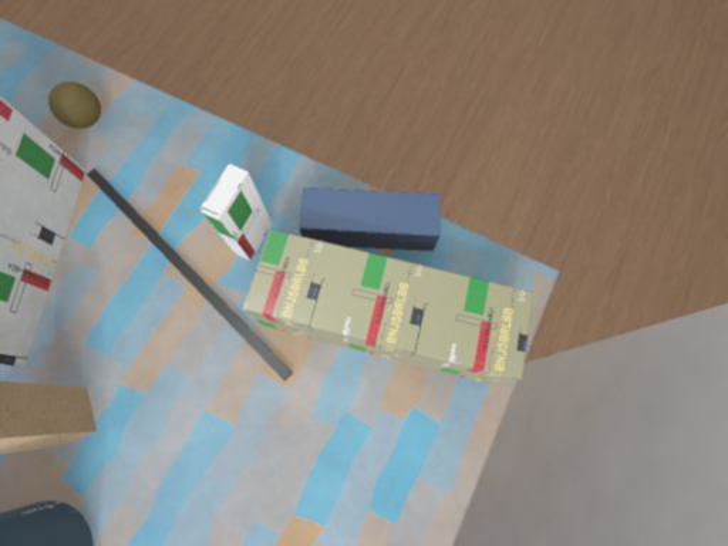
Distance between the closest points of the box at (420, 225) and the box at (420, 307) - 1.5 centimetres
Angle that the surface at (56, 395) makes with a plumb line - 0 deg
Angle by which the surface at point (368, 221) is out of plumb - 90 deg
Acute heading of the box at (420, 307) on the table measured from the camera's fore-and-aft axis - 77 deg
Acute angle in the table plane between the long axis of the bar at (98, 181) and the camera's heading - 47 deg
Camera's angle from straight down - 18 deg
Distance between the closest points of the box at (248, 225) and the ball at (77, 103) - 17.5 centimetres
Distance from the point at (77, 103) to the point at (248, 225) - 19.9 centimetres
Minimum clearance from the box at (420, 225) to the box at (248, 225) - 3.0 centimetres
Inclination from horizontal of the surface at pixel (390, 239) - 89 deg
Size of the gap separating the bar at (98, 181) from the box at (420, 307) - 0.8 centimetres
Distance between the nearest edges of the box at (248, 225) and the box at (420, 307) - 2.5 centimetres
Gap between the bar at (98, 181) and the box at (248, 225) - 3.4 centimetres
